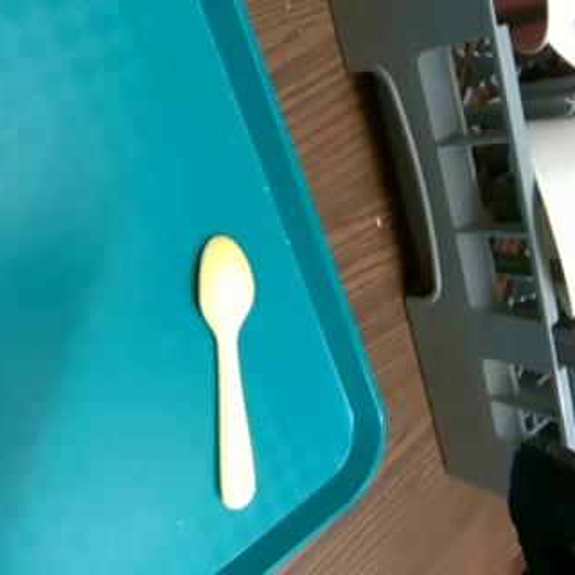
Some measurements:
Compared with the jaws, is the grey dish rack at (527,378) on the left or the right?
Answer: right
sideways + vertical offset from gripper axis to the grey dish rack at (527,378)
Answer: right: 17.8 centimetres, down: 15.3 centimetres
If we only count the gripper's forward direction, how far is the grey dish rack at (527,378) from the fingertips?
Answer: 21.5 centimetres
